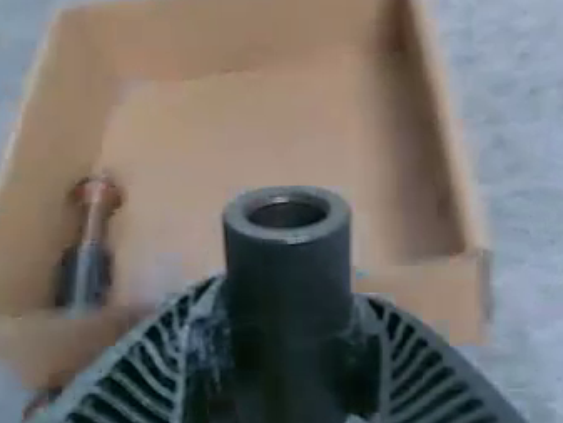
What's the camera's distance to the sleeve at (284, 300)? Approx. 108mm
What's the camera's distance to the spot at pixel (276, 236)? Approx. 105mm
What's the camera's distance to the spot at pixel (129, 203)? Approx. 307mm
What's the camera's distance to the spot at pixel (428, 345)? Approx. 108mm
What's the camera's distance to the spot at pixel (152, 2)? Approx. 315mm
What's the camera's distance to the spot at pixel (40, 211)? Approx. 276mm
